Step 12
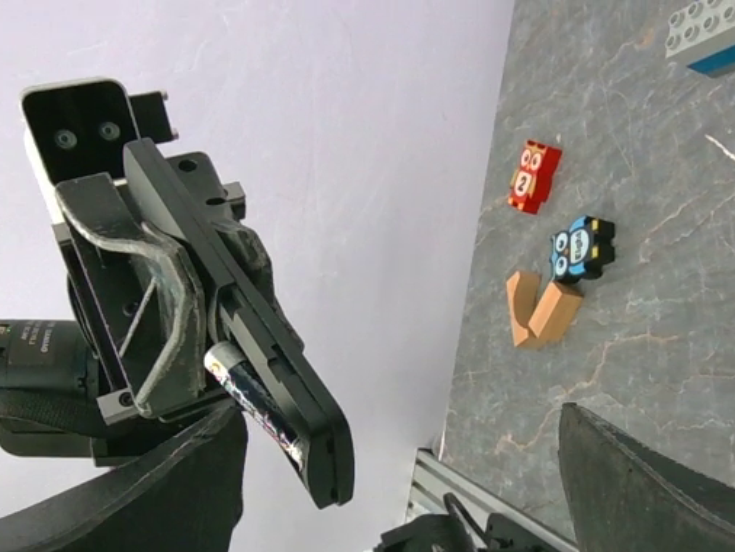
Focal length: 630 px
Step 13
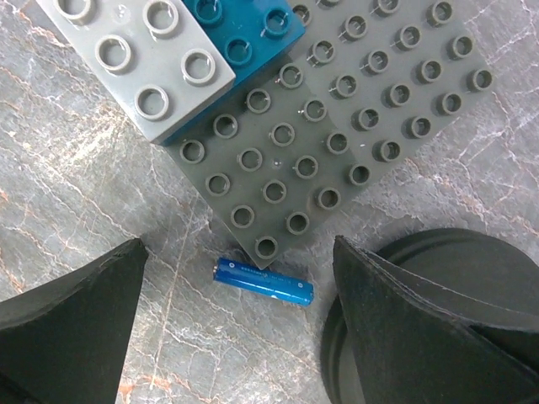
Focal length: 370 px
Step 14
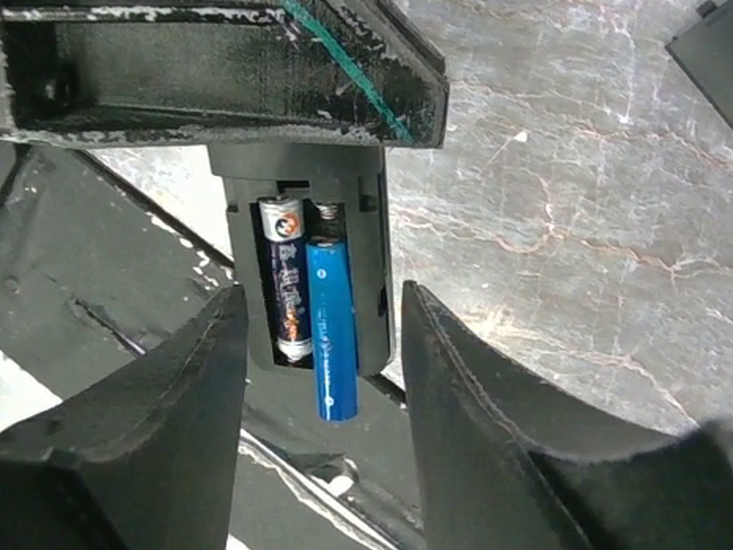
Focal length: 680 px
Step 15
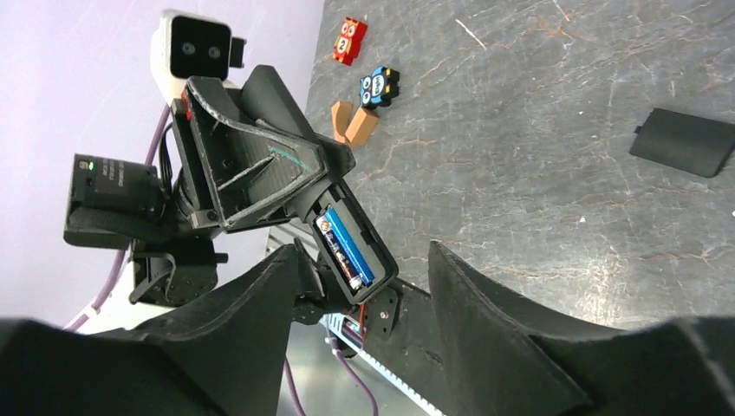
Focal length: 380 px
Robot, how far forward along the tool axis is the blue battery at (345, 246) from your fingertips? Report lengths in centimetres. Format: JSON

{"result_cm": 2.5}

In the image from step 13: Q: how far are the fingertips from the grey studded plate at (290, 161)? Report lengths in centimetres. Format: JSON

{"result_cm": 4.0}

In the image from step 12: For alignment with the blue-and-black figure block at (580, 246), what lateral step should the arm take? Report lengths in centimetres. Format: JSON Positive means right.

{"right_cm": 15.4}

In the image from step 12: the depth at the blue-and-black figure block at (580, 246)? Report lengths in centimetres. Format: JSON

{"result_cm": 54.9}

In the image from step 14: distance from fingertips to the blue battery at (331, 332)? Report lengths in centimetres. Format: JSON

{"result_cm": 1.2}

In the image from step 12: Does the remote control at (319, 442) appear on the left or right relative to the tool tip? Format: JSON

{"result": "left"}

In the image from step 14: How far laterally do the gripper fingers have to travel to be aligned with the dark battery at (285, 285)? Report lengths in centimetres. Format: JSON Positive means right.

{"right_cm": -0.9}

